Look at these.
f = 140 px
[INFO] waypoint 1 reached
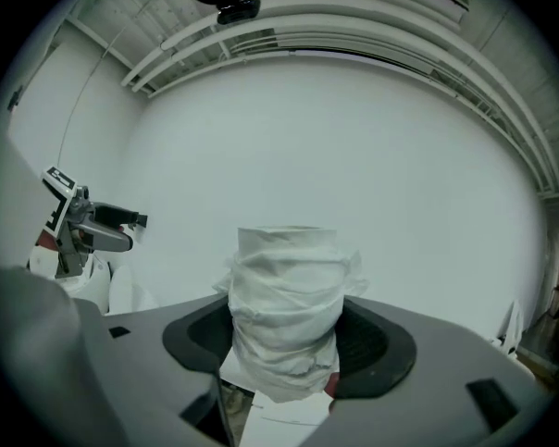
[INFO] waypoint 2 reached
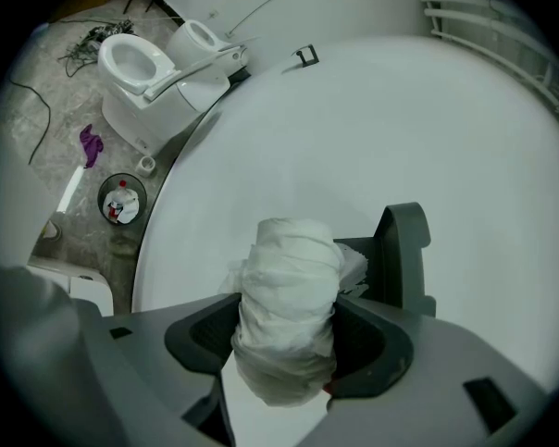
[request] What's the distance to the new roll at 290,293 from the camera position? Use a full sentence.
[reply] The z-distance from the camera to the new roll at 290,293 is 6.8 cm.
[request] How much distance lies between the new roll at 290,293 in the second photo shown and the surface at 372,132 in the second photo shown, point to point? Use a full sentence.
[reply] The surface at 372,132 in the second photo shown lies at a distance from the new roll at 290,293 in the second photo shown of about 28.1 cm.
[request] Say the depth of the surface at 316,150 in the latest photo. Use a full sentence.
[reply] The surface at 316,150 in the latest photo lies at roughly 23.9 cm from the camera.
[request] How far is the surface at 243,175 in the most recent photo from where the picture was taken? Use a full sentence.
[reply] The distance between the lens and the surface at 243,175 in the most recent photo is 31.9 cm.
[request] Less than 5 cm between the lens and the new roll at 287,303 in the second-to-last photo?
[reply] No.
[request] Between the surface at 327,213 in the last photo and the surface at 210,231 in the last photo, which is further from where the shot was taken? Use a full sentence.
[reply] Between the surface at 210,231 in the last photo and the surface at 327,213 in the last photo, the greater distance from the camera belongs to the surface at 210,231 in the last photo.
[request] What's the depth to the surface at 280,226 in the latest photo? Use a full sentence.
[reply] Along the camera's viewing axis, the surface at 280,226 in the latest photo is 8.3 cm out.
